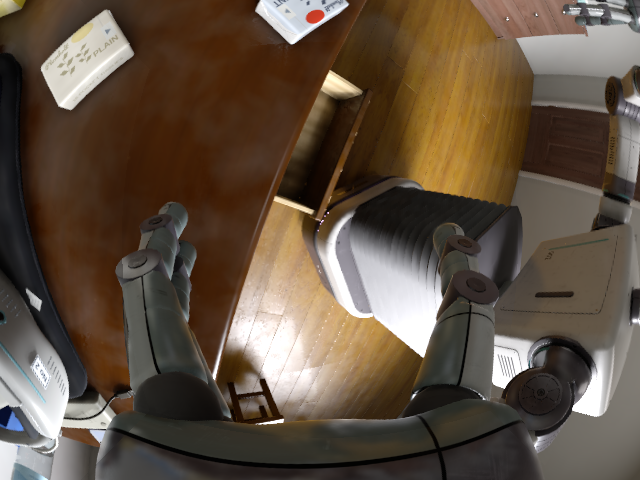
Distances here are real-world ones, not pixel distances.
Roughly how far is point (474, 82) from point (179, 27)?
5.792 feet

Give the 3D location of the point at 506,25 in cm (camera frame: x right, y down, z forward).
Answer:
(138.5, -159.3, 100.3)

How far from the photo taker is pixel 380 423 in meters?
0.034

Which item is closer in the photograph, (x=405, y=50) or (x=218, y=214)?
(x=218, y=214)

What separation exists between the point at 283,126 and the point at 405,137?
3.477ft

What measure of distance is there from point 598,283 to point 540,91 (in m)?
2.751

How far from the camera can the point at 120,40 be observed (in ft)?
0.332

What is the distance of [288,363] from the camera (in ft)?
3.933

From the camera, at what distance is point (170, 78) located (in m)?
0.149

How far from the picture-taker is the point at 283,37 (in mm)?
175

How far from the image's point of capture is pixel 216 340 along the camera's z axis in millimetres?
238

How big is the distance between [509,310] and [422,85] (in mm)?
1156

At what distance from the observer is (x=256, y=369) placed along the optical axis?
112.3 centimetres

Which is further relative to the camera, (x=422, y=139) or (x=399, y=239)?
(x=422, y=139)

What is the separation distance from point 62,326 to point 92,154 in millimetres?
169

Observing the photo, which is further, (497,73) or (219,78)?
(497,73)

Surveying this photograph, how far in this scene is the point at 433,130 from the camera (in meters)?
1.152

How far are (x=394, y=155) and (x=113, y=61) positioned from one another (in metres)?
1.131

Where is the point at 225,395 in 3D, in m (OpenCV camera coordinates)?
(-0.499, 0.822, 1.093)

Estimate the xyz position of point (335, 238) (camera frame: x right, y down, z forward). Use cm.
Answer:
(4.8, -0.5, 77.9)

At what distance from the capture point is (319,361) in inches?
50.82

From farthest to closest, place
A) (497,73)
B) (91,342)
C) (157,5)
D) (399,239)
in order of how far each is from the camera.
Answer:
(497,73) → (399,239) → (91,342) → (157,5)

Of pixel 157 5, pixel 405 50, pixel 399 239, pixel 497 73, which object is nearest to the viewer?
pixel 157 5
